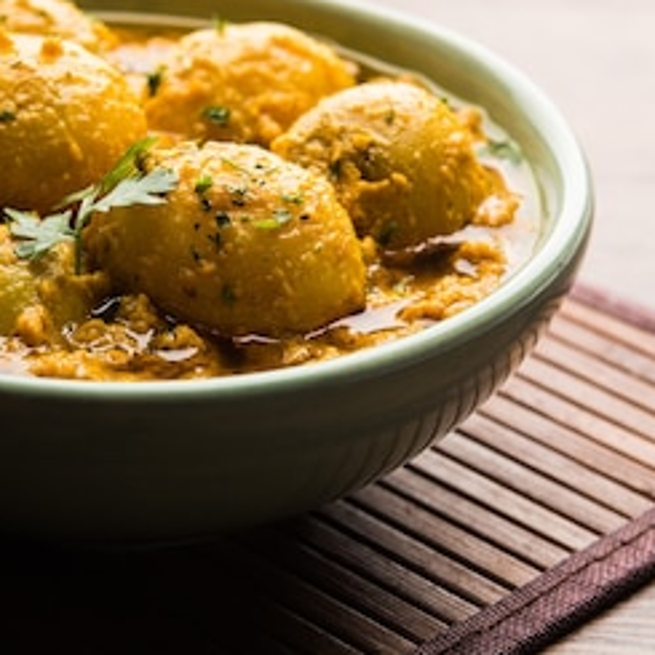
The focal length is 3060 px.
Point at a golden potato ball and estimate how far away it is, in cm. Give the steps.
Position in the image: (233, 244)
Endpoints: (92, 220), (364, 266)
Span in the image = sqrt((364 - 92)**2 + (266 - 220)**2) = 276 px
Physical span ~ 4.6 cm
Distance from the camera = focal length * physical span / span in the image = 3060 * 4.6 / 276 = 51.0 cm
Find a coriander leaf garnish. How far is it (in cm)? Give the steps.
Position in the image: (89, 204)
Endpoints: (14, 247), (169, 169)
Span in the image = sqrt((169 - 14)**2 + (247 - 169)**2) = 174 px
Physical span ~ 3.0 cm
Distance from the camera = focal length * physical span / span in the image = 3060 * 3.0 / 174 = 52.8 cm
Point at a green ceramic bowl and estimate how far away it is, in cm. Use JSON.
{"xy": [126, 421], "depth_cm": 48.3}
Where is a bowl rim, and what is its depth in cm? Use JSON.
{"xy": [172, 391], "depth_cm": 48.1}
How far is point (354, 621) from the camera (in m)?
0.529
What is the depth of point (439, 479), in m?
0.571
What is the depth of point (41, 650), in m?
0.520
